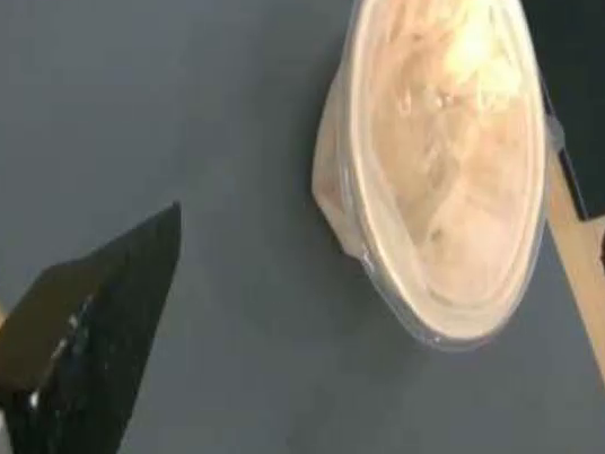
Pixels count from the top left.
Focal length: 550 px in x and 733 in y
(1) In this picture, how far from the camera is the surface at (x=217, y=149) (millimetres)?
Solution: 247 millimetres.
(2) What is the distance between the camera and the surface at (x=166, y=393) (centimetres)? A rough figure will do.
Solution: 21 centimetres.
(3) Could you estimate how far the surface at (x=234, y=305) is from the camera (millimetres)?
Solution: 238 millimetres.
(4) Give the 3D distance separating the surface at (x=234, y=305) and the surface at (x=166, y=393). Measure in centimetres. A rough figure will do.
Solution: 4 centimetres.
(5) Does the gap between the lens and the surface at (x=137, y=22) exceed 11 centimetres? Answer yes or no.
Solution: Yes.
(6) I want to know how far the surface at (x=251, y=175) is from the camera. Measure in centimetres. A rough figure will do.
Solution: 26 centimetres.
